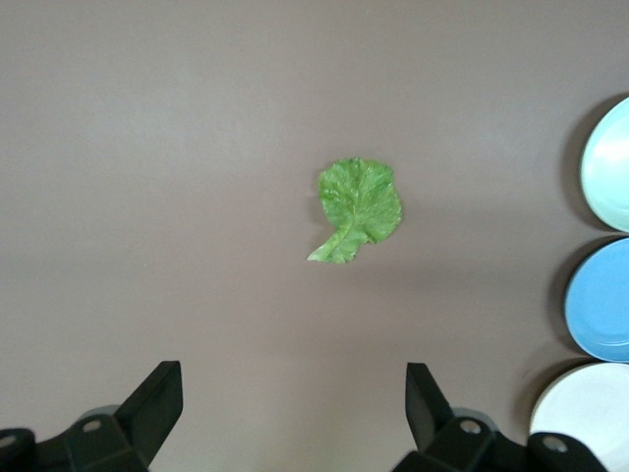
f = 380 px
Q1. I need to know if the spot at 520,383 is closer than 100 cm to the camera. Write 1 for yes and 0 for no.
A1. 1

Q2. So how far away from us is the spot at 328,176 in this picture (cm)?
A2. 53.1 cm

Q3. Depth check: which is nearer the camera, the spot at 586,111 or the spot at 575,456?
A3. The spot at 575,456

